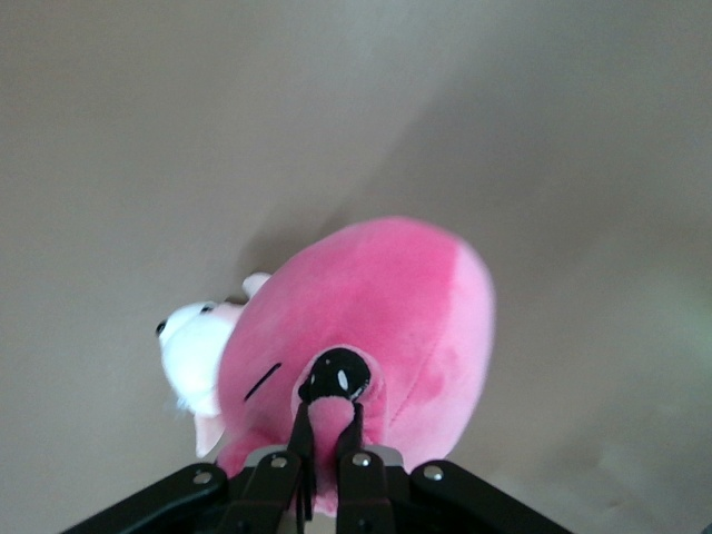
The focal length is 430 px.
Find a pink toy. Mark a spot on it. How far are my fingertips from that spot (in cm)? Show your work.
Where the fingertips would meet: at (330, 425), depth ≈ 16.4 cm
Pink toy: at (392, 292), depth ≈ 17.6 cm
Forward = object depth − fingertip depth = 17.6 − 16.4 = 1.2 cm
Right of the fingertips ≈ 2.5 cm
Down from the fingertips ≈ -5.0 cm
Total distance = √(forward² + right² + down²) = √(1.2² + 2.5² + (-5.0)²) = 5.7 cm
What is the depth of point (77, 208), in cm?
48.9
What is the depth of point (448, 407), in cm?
17.9
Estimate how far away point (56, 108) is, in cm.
45.6
